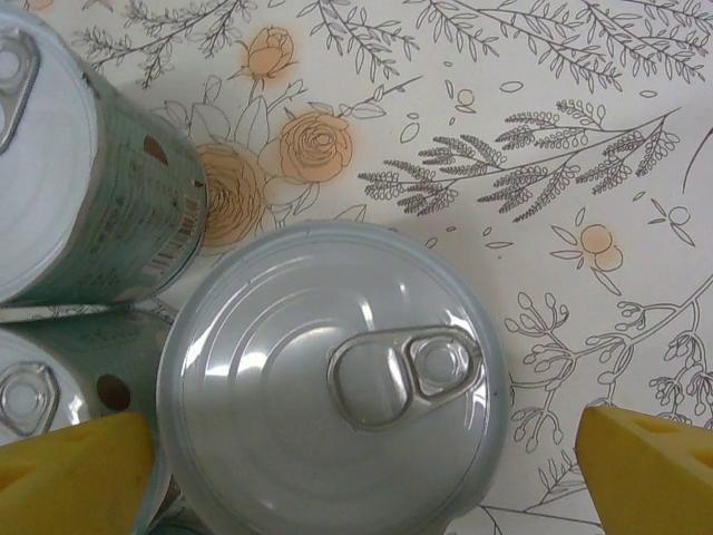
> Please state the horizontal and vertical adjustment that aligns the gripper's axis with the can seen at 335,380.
6 mm left, 13 mm up
